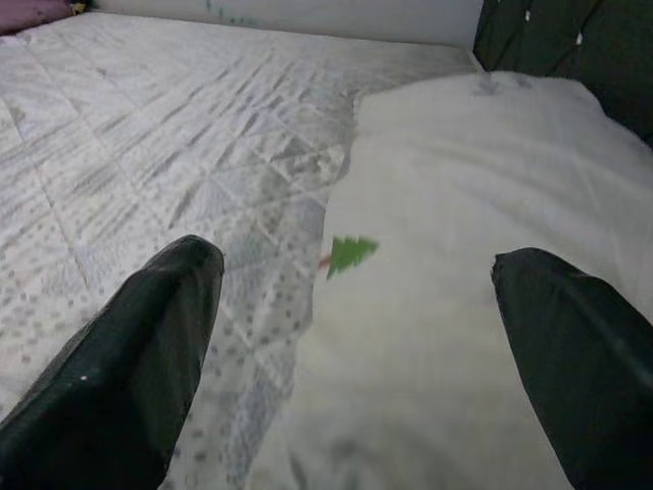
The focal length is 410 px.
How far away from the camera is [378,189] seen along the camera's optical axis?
355 mm

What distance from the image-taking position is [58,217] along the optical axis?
0.504m

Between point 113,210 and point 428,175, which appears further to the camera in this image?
point 113,210

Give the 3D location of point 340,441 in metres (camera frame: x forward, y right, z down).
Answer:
(0.238, 0.007, 0.116)

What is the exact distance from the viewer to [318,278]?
324 millimetres

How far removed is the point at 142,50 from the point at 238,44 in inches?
10.28

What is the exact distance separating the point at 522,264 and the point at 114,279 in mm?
430

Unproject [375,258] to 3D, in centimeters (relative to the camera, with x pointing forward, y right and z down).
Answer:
(29.1, 3.4, 1.3)

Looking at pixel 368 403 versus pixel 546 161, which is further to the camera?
pixel 546 161

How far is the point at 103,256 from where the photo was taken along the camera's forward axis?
0.456 meters

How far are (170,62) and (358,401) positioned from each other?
101.9 cm

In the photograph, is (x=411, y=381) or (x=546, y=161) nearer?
(x=411, y=381)

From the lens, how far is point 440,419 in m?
0.216

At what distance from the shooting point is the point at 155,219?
0.514 m

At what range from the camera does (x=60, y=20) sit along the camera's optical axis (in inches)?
50.33

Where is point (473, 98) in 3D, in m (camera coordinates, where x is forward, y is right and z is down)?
(0.434, 0.153, -0.147)

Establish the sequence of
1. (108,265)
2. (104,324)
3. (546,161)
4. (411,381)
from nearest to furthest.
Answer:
(104,324)
(411,381)
(546,161)
(108,265)

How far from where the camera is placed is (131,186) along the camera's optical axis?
57.0cm

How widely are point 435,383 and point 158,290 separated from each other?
186 millimetres

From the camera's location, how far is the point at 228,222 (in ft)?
1.712

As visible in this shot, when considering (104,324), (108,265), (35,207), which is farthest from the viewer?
(35,207)

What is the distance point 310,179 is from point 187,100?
377 mm
